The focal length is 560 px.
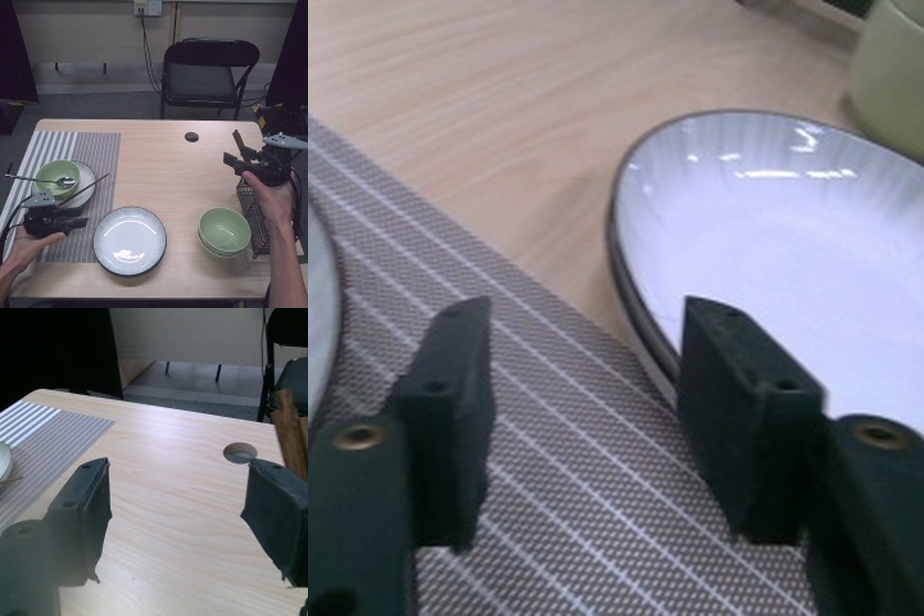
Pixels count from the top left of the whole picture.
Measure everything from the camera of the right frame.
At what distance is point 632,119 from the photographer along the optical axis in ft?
0.957

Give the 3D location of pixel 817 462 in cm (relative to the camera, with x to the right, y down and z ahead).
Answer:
(2.5, 2.0, 7.5)

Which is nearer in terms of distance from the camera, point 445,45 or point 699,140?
point 699,140

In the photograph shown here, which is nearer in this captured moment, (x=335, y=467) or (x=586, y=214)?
(x=335, y=467)

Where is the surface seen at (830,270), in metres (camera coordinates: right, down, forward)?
(0.086, -0.015, 0.243)

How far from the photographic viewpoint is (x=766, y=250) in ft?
0.780

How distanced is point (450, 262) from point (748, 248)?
119 millimetres

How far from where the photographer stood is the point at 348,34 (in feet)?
0.865

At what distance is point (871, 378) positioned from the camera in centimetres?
21.2

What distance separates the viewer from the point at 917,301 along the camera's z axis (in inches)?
9.57

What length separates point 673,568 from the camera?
5.88 inches

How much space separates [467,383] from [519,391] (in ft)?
0.309

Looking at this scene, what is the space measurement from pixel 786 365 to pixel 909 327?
0.177m

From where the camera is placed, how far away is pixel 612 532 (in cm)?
15.0

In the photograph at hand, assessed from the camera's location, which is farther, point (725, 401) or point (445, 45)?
point (445, 45)

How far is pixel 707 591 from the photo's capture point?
0.149m

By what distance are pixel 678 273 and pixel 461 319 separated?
127mm
